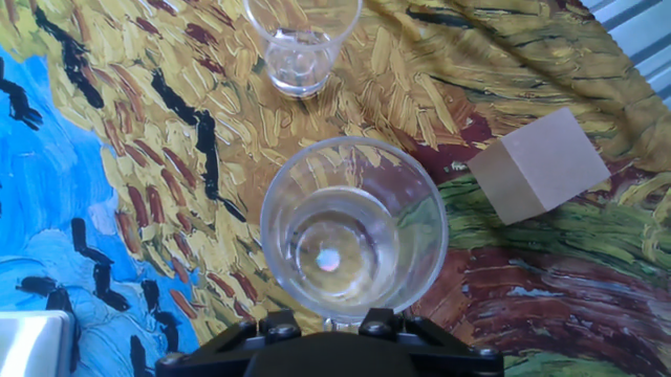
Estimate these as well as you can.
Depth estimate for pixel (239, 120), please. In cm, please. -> It's about 36.5cm away.
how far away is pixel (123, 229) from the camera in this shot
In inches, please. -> I'd say 13.1in.
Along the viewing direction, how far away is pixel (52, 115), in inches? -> That's 13.7in.
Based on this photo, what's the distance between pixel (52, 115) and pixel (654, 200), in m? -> Best guess: 0.477m.
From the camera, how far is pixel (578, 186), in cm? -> It's roughly 32.3cm from the lens.
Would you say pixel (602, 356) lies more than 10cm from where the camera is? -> Yes
